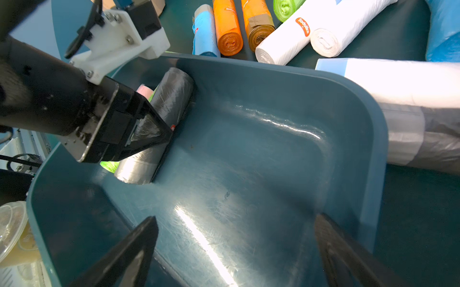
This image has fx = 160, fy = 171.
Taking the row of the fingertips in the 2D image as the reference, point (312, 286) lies below it.
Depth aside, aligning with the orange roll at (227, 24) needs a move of 1.1 cm to the left and 12.6 cm up.
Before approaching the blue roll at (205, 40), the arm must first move 5.1 cm to the left and 10.3 cm up.
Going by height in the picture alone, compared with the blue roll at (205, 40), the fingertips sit lower.
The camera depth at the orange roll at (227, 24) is 28.0 cm.
